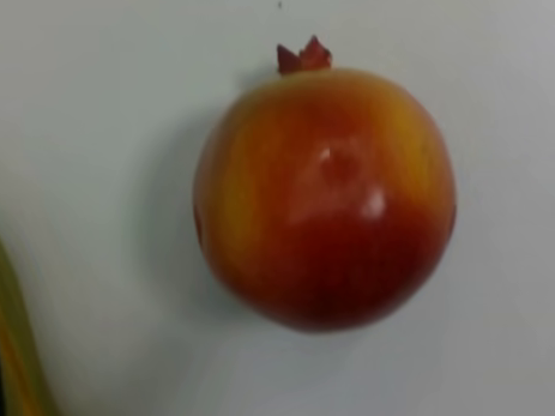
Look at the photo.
the spot at pixel (x=152, y=7) depth (from camera) - 24.8 cm
estimated depth of the red-yellow fruit at pixel (x=325, y=198) - 18.1 cm
lens-to-spot at pixel (x=454, y=384) distance - 26.4 cm
lens-to-spot at pixel (x=393, y=79) distance - 24.8 cm
